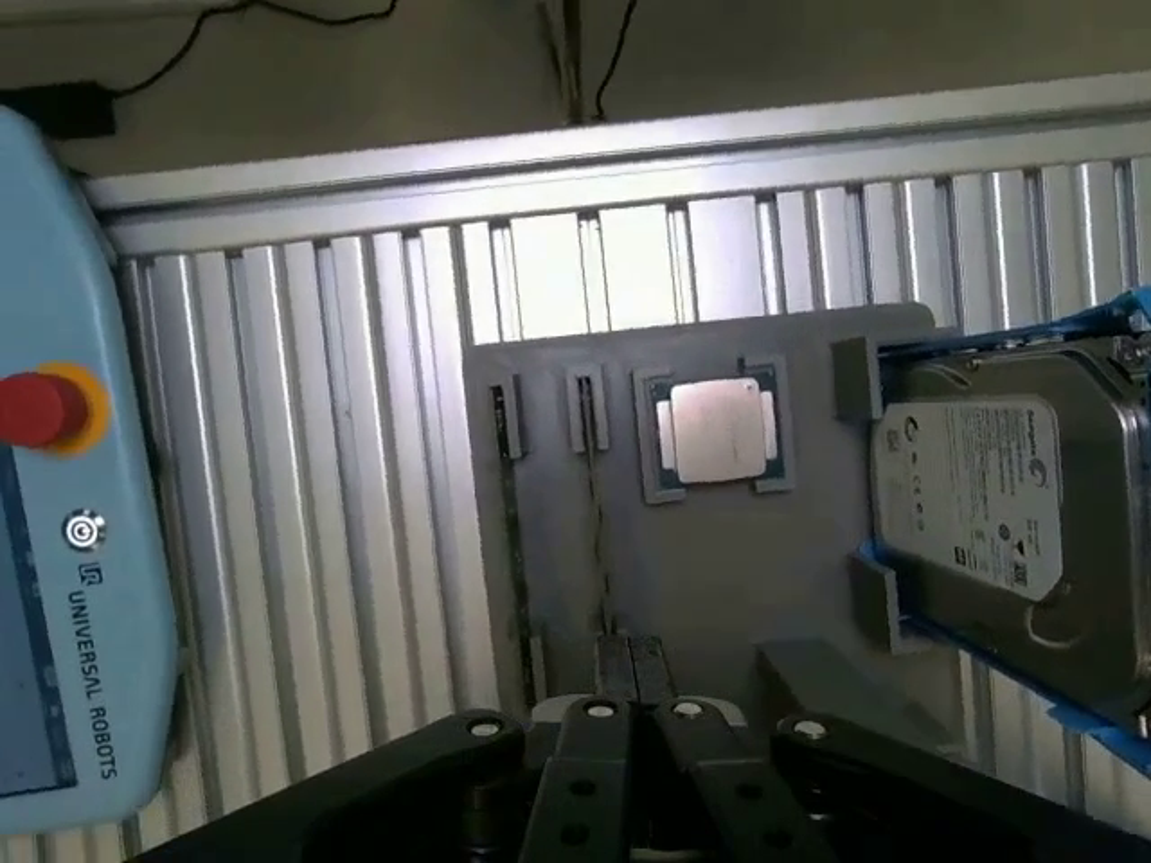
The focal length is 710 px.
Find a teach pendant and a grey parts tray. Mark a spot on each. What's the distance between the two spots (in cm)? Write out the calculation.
Teach pendant: at (54, 538), depth ≈ 28.4 cm
Grey parts tray: at (722, 594), depth ≈ 31.3 cm
Gap in the image plane ≈ 27.8 cm
Depth gap = 31.3 − 28.4 = 2.9 cm
Total distance = √(gap in the image plane² + depth gap²) = √(27.8² + 2.9²) = 28.0 cm
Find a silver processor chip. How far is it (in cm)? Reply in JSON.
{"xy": [718, 434], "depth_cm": 29.6}
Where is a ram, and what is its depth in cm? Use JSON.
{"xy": [597, 531], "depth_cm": 31.0}
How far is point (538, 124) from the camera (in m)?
1.19
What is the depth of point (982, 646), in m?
0.23
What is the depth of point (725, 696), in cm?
31.4
